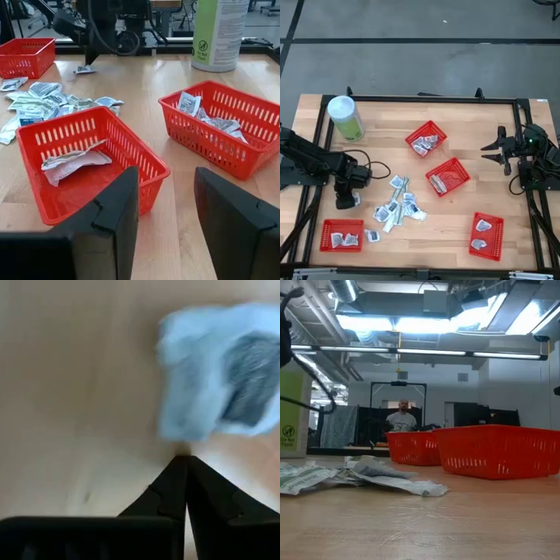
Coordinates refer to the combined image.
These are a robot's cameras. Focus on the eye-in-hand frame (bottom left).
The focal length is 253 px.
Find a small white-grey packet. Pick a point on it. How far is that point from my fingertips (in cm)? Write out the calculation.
Where the fingertips would meet: at (183, 466), depth ≈ 11.0 cm
Small white-grey packet: at (232, 373), depth ≈ 7.9 cm
Forward = object depth − fingertip depth = 7.9 − 11.0 = -3.1 cm
Right of the fingertips ≈ 1.3 cm
Down from the fingertips ≈ -3.5 cm
Straight-line distance = √(forward² + right² + down²) = √((-3.1)² + 1.3² + (-3.5)²) = 4.9 cm
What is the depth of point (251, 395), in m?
0.09
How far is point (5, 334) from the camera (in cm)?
5.8
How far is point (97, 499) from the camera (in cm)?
9.9
